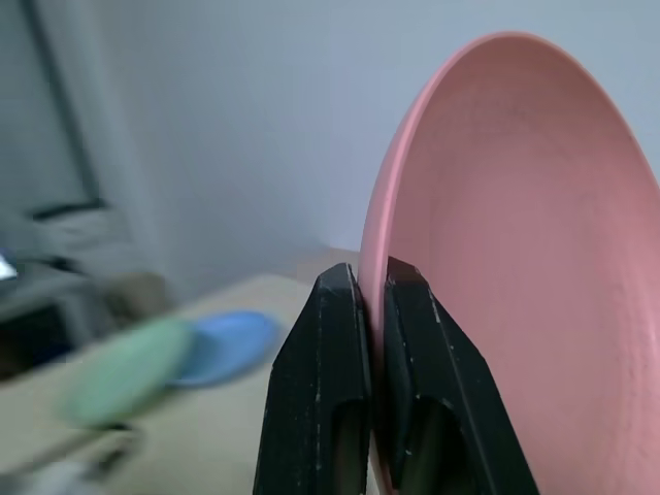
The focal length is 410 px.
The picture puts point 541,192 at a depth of 17.1cm.
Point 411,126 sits 8.8cm from the camera.
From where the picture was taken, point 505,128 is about 15.1cm away.
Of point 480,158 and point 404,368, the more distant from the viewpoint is point 480,158.
